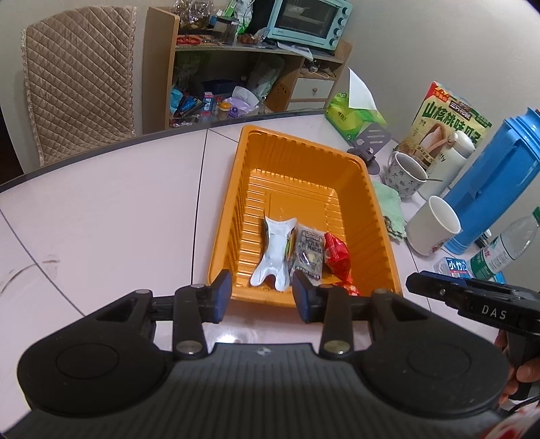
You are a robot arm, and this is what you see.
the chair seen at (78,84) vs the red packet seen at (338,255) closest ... The red packet
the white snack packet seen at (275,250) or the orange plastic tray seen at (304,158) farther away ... The orange plastic tray
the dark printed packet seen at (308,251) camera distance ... 308 millimetres
